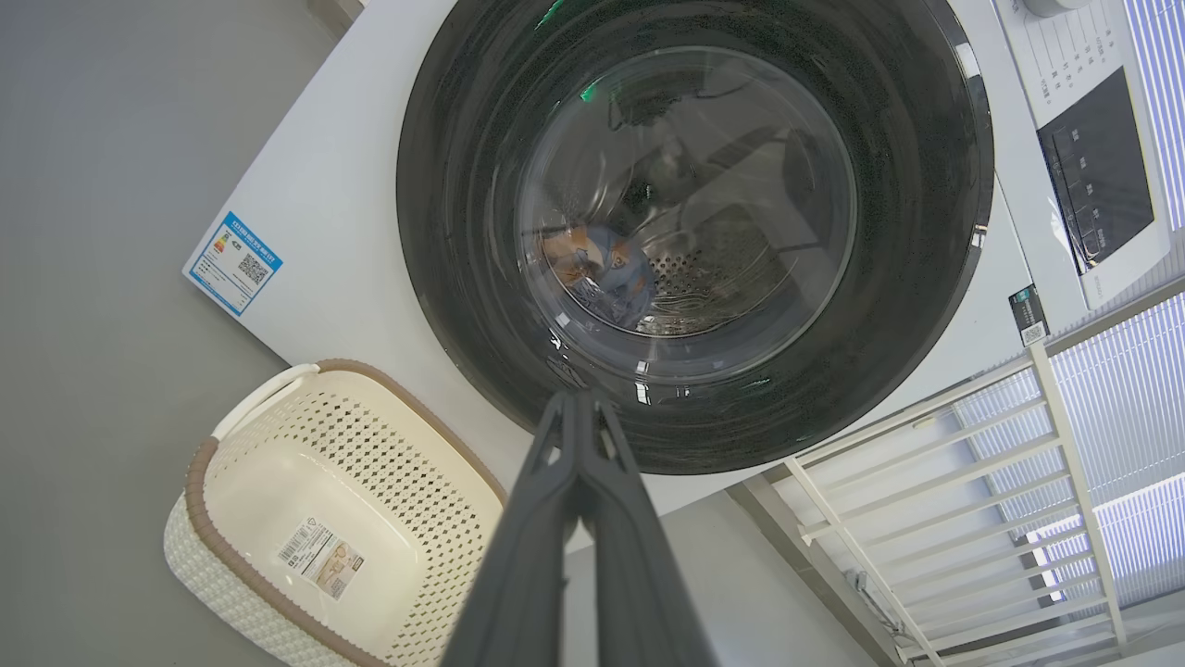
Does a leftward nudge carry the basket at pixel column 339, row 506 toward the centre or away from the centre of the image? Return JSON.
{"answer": "away from the centre"}

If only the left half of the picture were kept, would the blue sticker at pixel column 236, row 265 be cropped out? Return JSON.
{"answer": "no"}

